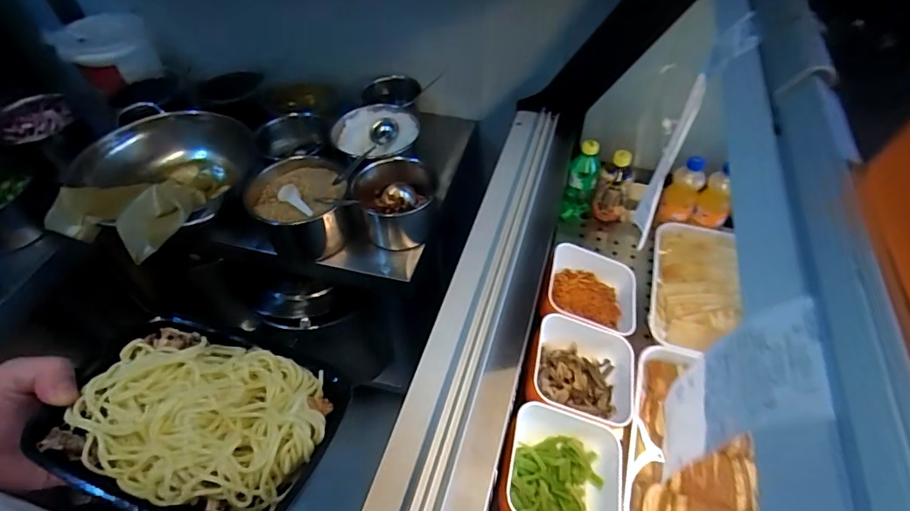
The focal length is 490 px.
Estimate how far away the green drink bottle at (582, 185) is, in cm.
100.3
